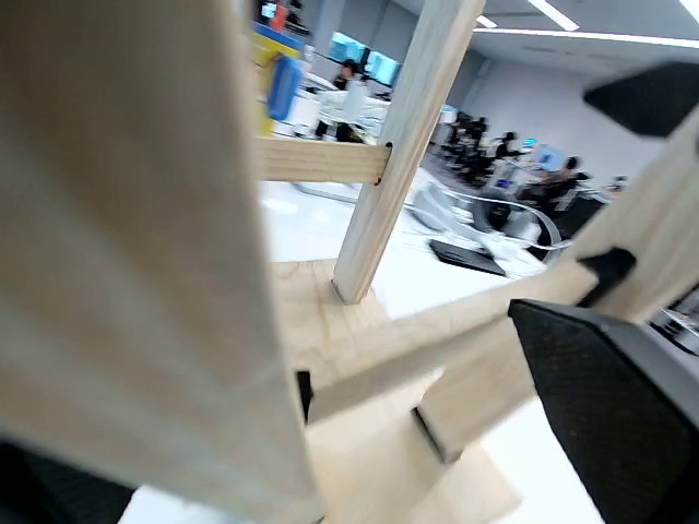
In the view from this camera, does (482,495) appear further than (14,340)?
Yes

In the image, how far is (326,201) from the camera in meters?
0.614

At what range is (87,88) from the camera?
0.033 meters

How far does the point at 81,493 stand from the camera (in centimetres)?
4.9

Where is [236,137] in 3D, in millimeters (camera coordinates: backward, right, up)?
(-40, -14, 18)

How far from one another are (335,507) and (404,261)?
384 mm

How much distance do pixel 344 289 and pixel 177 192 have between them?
0.723 feet

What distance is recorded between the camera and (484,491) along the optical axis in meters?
0.195

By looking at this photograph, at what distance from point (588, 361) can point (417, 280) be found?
419mm

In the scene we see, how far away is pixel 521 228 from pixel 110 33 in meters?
0.825

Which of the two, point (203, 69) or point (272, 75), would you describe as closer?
point (203, 69)

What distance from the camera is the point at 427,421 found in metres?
0.205

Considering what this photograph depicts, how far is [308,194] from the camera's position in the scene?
60.6 cm

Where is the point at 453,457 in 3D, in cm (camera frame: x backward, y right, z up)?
(-19.8, 5.8, -10.2)

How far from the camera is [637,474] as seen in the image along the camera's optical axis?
5.0 centimetres

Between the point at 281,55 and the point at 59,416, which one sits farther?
the point at 281,55

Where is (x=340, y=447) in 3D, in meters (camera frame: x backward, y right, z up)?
(-0.184, -0.009, -0.089)

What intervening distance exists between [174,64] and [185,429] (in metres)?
0.053

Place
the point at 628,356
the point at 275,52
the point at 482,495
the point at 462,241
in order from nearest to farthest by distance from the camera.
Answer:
the point at 628,356 < the point at 482,495 < the point at 275,52 < the point at 462,241

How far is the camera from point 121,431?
4.8 centimetres

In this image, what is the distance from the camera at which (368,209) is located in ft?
0.741

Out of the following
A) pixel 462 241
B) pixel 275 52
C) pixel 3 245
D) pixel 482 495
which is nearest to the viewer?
pixel 3 245

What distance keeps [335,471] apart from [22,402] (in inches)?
6.35
